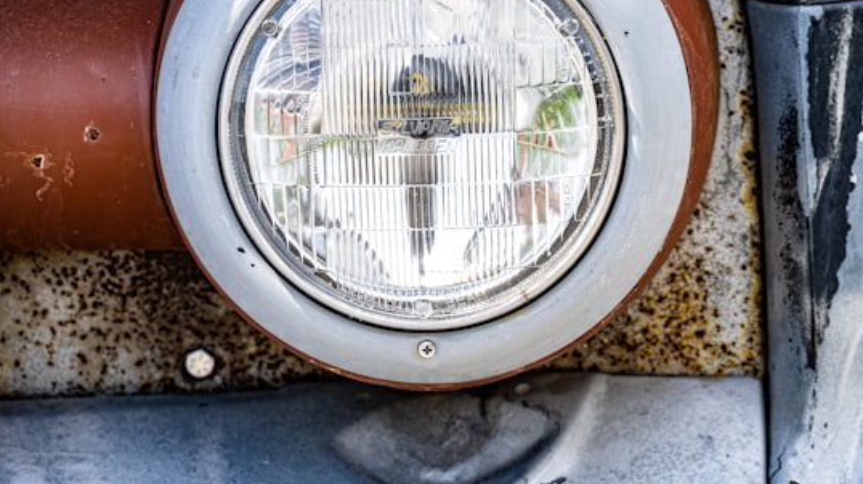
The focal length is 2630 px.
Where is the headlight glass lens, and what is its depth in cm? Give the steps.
Pixel: (422, 130)
Endpoints: (236, 47), (605, 210)
Size in pixels = sqrt((605 - 236)**2 + (210 - 47)**2) = 403 px
Physical size ~ 17.8 cm
Depth = focal length * physical size / size in pixels = 2630 * 17.8 / 403 = 116.2 cm
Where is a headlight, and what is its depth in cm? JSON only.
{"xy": [435, 100], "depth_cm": 115.6}
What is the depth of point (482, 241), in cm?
116.5
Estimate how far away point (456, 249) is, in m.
1.164
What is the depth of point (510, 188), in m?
1.164
